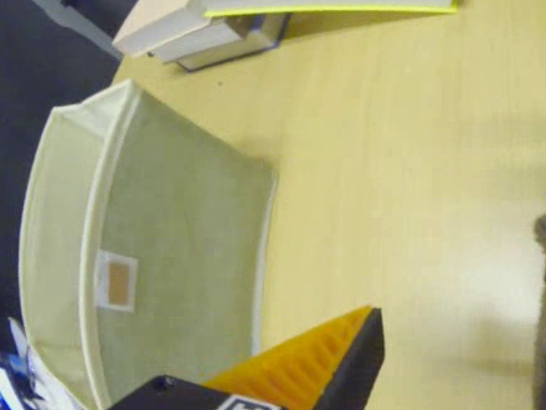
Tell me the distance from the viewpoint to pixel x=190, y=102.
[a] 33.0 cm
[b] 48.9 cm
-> b
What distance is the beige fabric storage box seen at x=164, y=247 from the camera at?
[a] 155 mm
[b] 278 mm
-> b
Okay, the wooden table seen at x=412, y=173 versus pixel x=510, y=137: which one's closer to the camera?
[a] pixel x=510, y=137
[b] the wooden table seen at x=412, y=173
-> a
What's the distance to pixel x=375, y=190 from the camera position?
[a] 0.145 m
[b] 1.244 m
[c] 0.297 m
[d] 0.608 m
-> c
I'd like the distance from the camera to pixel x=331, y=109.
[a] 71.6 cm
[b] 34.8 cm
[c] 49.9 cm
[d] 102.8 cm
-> b
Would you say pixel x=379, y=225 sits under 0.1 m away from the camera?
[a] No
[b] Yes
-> a
